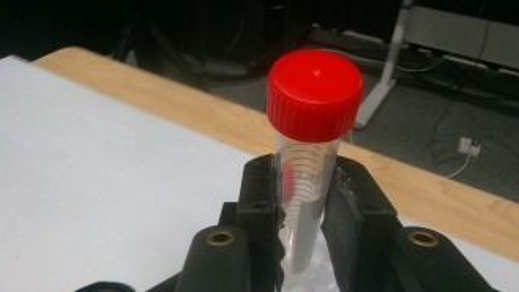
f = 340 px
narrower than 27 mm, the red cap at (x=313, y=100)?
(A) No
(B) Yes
B
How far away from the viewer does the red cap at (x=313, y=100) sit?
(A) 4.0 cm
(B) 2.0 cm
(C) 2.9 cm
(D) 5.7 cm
D
